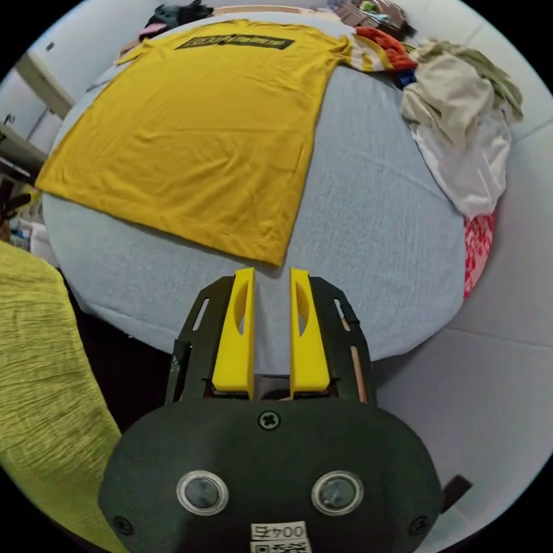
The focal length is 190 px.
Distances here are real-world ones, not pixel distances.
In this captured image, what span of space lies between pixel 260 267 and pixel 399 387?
94.9 centimetres

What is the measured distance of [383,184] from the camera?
9.55 inches

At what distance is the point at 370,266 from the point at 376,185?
0.13 m

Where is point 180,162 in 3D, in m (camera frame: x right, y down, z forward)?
(-0.134, -0.160, 0.212)

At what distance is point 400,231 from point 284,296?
7.94 inches

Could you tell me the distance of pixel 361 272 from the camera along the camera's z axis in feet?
0.75

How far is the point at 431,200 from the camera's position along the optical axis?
0.830ft

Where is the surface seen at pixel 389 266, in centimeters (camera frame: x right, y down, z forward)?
(16.0, -1.5, 23.5)

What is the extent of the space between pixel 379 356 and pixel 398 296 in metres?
0.09

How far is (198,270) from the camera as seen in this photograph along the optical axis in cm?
21.0

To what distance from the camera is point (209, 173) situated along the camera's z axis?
8.47 inches

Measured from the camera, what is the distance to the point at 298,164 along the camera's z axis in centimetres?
22.1

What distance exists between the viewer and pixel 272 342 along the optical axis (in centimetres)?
21.4

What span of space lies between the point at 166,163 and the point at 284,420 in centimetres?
30.9

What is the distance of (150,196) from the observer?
206mm

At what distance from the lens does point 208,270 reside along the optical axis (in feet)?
0.69

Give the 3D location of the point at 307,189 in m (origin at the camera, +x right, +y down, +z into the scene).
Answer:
(0.041, -0.115, 0.230)

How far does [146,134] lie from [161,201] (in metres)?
0.15
